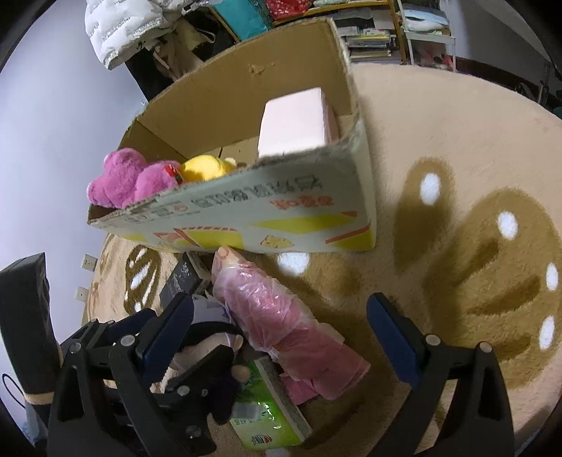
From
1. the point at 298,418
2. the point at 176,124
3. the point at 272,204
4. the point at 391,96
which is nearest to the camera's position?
the point at 272,204

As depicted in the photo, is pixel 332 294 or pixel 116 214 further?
pixel 332 294

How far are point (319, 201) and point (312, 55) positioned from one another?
0.14 metres

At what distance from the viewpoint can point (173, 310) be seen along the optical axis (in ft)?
0.28

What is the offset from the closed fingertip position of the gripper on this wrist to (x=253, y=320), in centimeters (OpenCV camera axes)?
(-1.8, 1.9, 0.2)

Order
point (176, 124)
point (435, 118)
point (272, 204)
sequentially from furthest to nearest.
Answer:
point (176, 124) > point (435, 118) > point (272, 204)

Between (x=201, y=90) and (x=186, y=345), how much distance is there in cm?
22.7

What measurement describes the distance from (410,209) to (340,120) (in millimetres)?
113

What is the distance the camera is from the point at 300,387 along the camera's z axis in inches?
4.71

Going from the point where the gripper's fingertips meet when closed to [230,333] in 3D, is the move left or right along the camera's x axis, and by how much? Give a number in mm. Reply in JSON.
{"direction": "left", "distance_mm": 35}

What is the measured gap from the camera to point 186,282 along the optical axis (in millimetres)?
183

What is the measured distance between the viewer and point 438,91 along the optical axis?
16.0 cm

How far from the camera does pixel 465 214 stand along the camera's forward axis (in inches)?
4.63

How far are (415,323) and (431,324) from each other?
0.01 m

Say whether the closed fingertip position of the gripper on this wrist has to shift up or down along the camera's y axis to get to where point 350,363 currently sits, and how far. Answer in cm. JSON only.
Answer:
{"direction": "down", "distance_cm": 3.7}

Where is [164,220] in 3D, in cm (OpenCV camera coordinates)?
(-7.2, -0.8, 12.2)

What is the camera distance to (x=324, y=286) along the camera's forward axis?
0.506ft

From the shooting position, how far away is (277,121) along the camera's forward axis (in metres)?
0.15

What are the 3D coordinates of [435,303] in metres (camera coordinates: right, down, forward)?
(0.104, 0.047, 0.112)

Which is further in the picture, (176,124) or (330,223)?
(176,124)

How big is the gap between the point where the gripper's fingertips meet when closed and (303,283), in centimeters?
3.7

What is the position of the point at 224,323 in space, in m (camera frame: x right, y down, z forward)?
(-0.039, 0.063, 0.139)

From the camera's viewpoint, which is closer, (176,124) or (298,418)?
(298,418)

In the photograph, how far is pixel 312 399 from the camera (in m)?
0.12

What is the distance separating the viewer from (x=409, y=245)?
134 mm

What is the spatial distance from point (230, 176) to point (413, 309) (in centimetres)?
13.5

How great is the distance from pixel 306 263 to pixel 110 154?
22.3 cm
